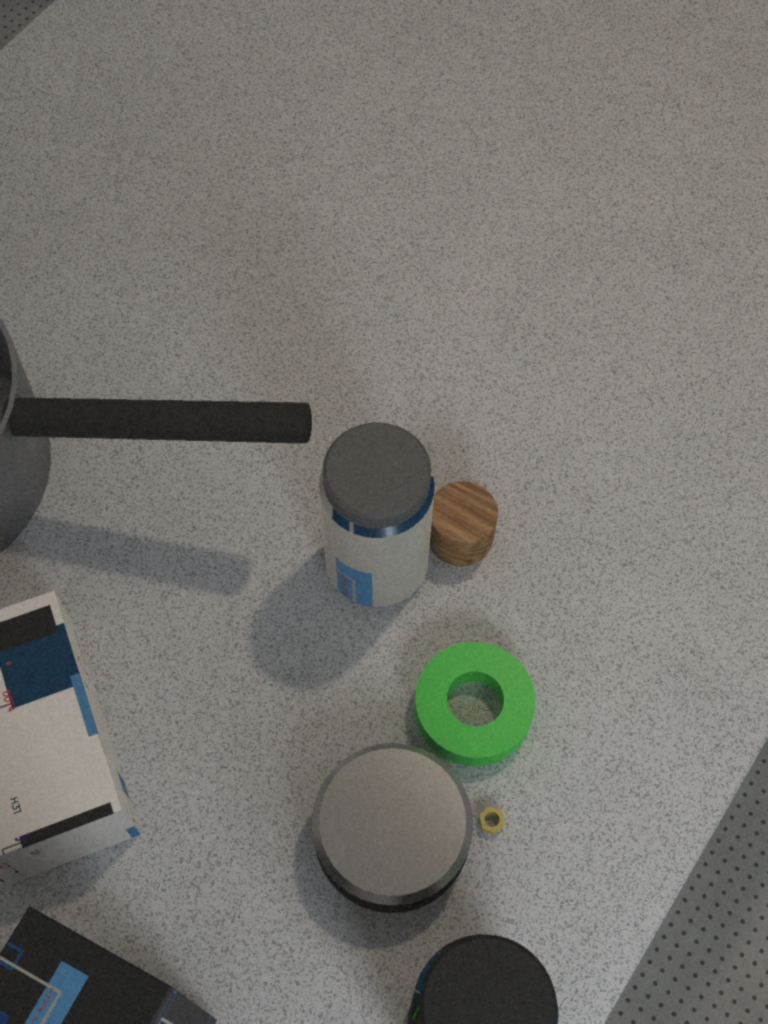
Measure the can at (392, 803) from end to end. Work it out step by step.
True span ≈ 8.7 cm
Endpoints: (392, 743), (392, 912)
Apparent span = 912 - 743 = 169 px
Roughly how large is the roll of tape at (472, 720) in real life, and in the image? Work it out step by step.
True span ≈ 7.0 cm
Endpoints: (468, 765), (481, 642)
Apparent span = sqrt((481 - 468)^2 + (765 - 642)^2) = 124 px
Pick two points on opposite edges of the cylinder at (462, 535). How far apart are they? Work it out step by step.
True span ≈ 5.0 cm
Endpoints: (460, 565), (467, 482)
Apparent span = sqrt((467 - 460)^2 + (565 - 482)^2) = 83 px
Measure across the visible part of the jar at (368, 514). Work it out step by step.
True span ≈ 5.8 cm
Endpoints: (321, 514), (431, 514)
Apparent span = 431 - 321 = 110 px
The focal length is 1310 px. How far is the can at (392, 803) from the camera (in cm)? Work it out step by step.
Distance from the camera = focal length * true span / apparent span = 1310 * 8.7 / 169 = 67.4 cm
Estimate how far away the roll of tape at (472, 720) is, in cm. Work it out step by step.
Distance from the camera = focal length * true span / apparent span = 1310 * 7.0 / 124 = 74.0 cm
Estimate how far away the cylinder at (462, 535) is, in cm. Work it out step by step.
Distance from the camera = focal length * true span / apparent span = 1310 * 5.0 / 83 = 78.9 cm
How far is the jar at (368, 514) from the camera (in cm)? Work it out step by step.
Distance from the camera = focal length * true span / apparent span = 1310 * 5.8 / 110 = 69.1 cm
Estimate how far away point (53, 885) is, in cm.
70.6
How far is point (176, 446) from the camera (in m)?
0.822
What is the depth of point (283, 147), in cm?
92.5
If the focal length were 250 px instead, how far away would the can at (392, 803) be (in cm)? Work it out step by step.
Distance from the camera = focal length * true span / apparent span = 250 * 8.7 / 169 = 12.9 cm
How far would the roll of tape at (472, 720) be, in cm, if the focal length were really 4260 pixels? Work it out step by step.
Distance from the camera = focal length * true span / apparent span = 4260 * 7.0 / 124 = 240.5 cm
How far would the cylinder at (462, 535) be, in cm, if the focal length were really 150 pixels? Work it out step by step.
Distance from the camera = focal length * true span / apparent span = 150 * 5.0 / 83 = 9.0 cm
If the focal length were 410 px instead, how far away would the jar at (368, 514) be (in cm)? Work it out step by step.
Distance from the camera = focal length * true span / apparent span = 410 * 5.8 / 110 = 21.6 cm
